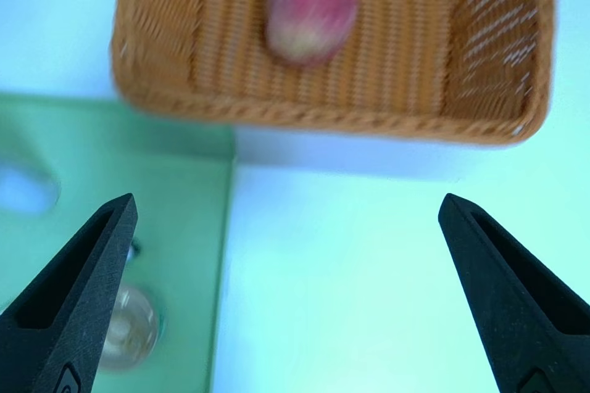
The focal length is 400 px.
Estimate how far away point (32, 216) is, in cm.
34.5
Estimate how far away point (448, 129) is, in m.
0.260
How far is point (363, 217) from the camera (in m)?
0.344
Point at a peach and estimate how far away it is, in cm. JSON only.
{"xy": [310, 28], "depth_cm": 29.3}
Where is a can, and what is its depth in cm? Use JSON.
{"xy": [129, 330], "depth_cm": 30.0}
